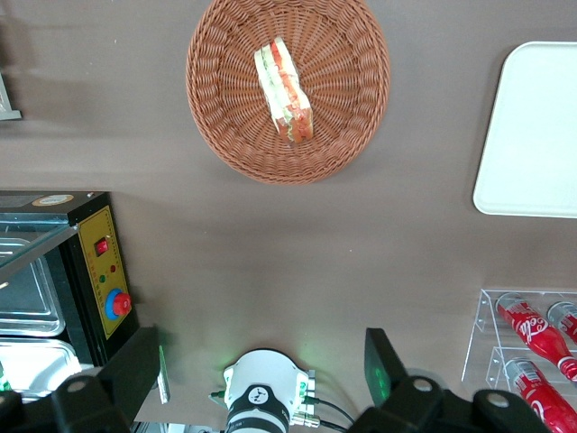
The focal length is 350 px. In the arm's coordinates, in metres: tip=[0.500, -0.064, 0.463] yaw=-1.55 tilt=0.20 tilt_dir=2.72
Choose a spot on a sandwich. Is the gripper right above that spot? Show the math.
Sandwich: pixel (291, 113)
Going straight down, the gripper lands at: (305, 162)
Gap right in the image ≈ -0.013 m
Gap up in the image ≈ 0.082 m
Image right, in the arm's axes = (cos(yaw), sin(yaw)) = (cos(-1.55), sin(-1.55)) = (0.021, -1.000)
Image up, in the arm's axes = (-sin(yaw), cos(yaw)) = (1.000, 0.021)
Move = gap right × image right + gap up × image up = -0.013 × (0.021, -1.000) + 0.082 × (1.000, 0.021) = (0.082, 0.015) m
Goal = tip + move = (0.500, -0.064) + (0.082, 0.015) = (0.582, -0.049) m
Length of the move = √(0.082² + 0.015²) = 0.083 m
Lined up (within 0.02 m)? 0.083 ≥ 0.02, so no
